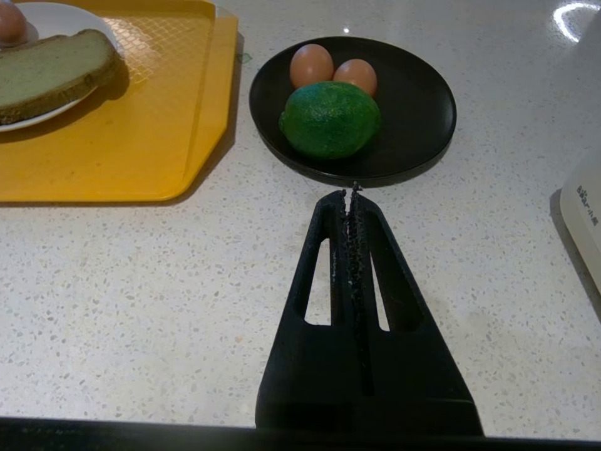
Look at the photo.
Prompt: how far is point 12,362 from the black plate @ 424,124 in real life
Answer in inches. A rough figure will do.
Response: 15

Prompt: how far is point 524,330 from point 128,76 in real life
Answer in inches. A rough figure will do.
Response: 17

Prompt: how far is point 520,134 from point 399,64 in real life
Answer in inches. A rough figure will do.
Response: 6

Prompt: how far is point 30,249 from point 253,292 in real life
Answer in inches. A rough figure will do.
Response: 7

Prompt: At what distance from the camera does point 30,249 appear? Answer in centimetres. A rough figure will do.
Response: 32

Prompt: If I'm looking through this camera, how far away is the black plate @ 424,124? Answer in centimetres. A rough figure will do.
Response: 39

